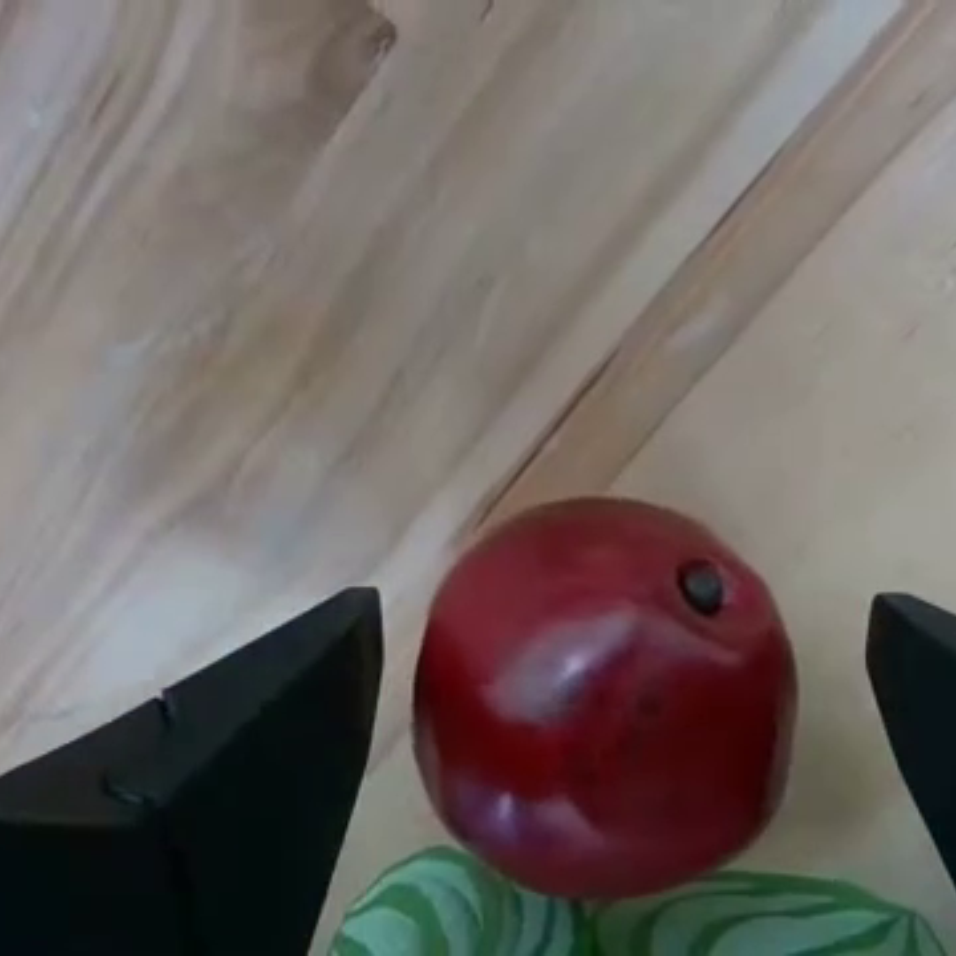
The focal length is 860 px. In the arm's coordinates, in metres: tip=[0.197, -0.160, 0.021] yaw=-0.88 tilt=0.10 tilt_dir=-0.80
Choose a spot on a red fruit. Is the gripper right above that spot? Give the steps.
Red fruit: at (601, 697)
Where the gripper would land: (621, 635)
Offset right in the image ≈ -0.005 m
Offset up in the image ≈ 0.003 m
Image right, in the arm's axes = (cos(yaw), sin(yaw)) = (cos(-0.88), sin(-0.88)) = (0.637, -0.771)
Image up, in the arm's axes = (-sin(yaw), cos(yaw)) = (0.771, 0.637)
Move = offset right · image right + offset up · image up = -0.005 · (0.637, -0.771) + 0.003 · (0.771, 0.637) = (-0.001, 0.006) m
New position = tip + move = (0.197, -0.160) + (-0.001, 0.006) = (0.196, -0.154) m
Distance to move = √((-0.001)² + 0.006²) = 0.006 m
Lined up (within 0.02 m)? 0.006 < 0.02, so yes
